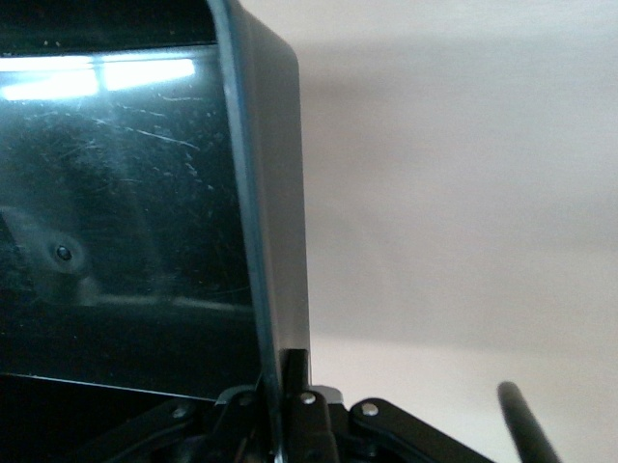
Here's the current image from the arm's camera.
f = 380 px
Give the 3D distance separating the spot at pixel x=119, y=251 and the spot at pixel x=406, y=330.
~10.8 in
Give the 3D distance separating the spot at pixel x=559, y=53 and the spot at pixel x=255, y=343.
~11.0 in
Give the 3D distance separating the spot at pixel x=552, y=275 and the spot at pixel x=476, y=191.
~4.1 in
